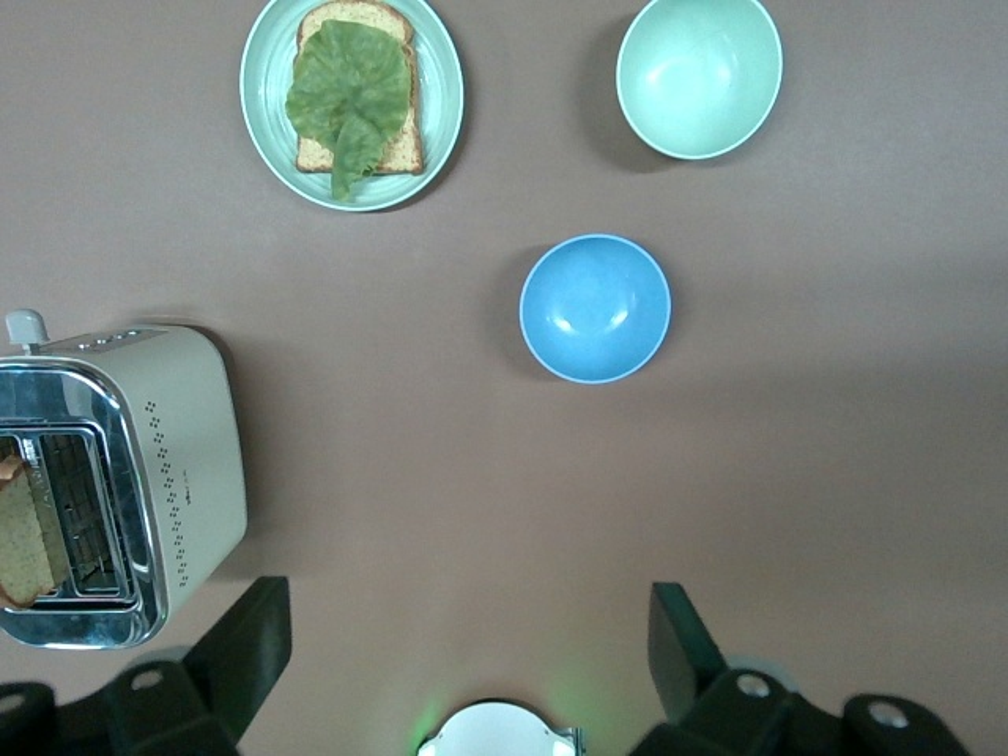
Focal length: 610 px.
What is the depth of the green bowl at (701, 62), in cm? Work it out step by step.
Actual span ≈ 13.4 cm
Opposite edges: (616, 79), (780, 79)
Span in the image = 780 - 616 = 164 px
Depth = focal length * actual span / span in the image = 610 * 13.4 / 164 = 49.8 cm
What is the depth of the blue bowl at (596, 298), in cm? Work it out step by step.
Actual span ≈ 13.6 cm
Opposite edges: (520, 309), (671, 309)
Span in the image = 671 - 520 = 151 px
Depth = focal length * actual span / span in the image = 610 * 13.6 / 151 = 54.9 cm
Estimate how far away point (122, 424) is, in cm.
45.9
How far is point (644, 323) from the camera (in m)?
0.568
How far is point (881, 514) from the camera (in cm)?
64.6
